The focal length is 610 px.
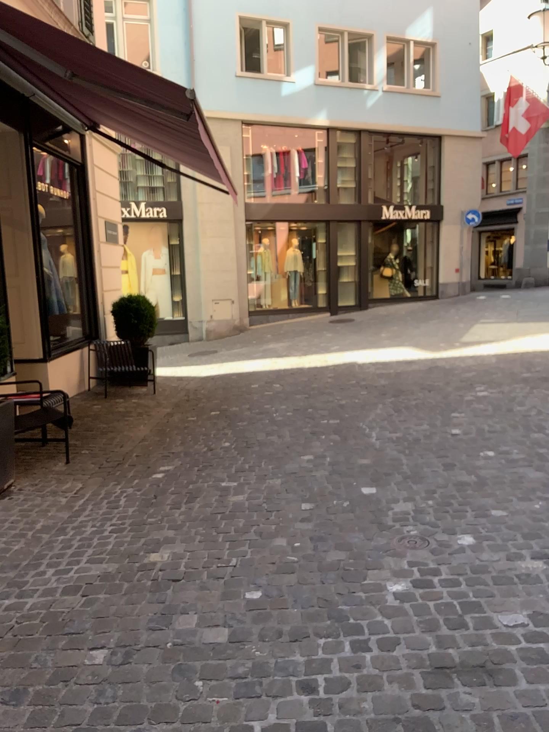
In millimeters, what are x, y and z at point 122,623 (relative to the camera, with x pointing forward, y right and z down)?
(2438, -609, 1035)

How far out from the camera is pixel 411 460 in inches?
166

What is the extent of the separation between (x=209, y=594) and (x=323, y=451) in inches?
84.0

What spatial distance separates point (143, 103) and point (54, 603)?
336 centimetres

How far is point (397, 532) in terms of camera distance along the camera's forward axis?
3072 millimetres

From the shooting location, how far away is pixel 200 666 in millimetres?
2123

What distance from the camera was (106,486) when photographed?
4.24 metres

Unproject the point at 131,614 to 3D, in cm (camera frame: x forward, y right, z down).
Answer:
(250, -59, 102)

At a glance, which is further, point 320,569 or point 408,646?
point 320,569

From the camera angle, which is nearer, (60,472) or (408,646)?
(408,646)

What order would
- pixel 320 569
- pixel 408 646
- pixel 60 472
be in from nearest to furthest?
pixel 408 646, pixel 320 569, pixel 60 472

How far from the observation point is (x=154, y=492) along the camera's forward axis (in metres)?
4.04

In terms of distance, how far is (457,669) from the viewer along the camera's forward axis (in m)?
2.01

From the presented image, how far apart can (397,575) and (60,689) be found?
1394 millimetres

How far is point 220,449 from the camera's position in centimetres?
494

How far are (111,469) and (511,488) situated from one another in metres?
2.84

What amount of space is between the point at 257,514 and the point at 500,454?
70.2 inches

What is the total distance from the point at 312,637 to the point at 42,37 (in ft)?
12.5

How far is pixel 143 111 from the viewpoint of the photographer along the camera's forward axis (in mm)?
4441

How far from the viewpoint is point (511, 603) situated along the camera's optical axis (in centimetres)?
236

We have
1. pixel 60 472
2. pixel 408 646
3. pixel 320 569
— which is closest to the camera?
pixel 408 646

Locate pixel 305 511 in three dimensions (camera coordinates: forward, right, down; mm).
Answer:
(3457, 171, 837)
